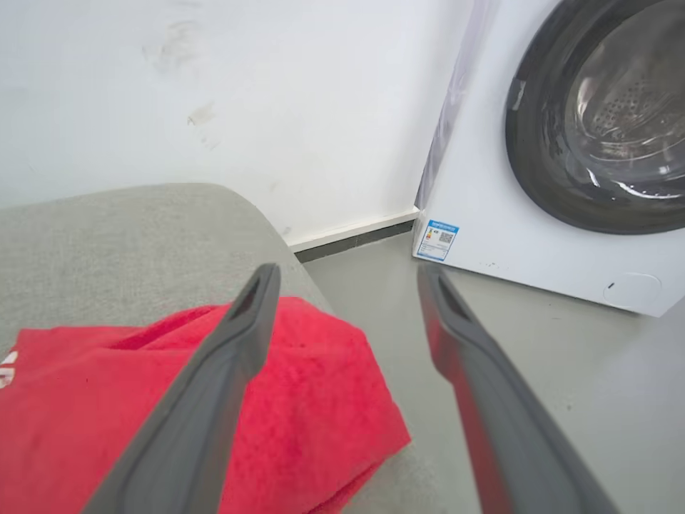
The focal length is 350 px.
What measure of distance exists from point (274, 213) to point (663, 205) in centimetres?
71.9

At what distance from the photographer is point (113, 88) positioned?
1.442ft

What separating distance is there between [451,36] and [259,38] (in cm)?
35.5

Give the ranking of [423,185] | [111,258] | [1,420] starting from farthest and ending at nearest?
[423,185], [111,258], [1,420]

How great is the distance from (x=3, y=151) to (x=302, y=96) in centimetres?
41.1

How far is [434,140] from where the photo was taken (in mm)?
764

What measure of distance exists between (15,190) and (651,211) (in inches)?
39.88

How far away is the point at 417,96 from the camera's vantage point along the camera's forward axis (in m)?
0.673

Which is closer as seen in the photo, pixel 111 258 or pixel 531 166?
pixel 111 258

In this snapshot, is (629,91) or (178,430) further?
(629,91)

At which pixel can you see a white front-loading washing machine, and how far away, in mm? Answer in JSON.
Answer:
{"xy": [604, 142], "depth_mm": 607}

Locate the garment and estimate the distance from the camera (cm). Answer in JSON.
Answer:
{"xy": [105, 420], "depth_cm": 17.5}

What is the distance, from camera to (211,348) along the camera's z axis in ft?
0.252

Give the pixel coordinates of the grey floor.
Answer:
(640, 399)

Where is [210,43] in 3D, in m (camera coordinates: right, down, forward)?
(-0.179, -0.288, 0.461)

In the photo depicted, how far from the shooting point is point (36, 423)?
0.543 feet

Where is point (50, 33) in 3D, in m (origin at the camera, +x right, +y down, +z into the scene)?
(-0.332, -0.254, 0.376)

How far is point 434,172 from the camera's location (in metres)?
0.749

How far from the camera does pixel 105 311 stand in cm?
24.8

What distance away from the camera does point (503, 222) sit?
755mm
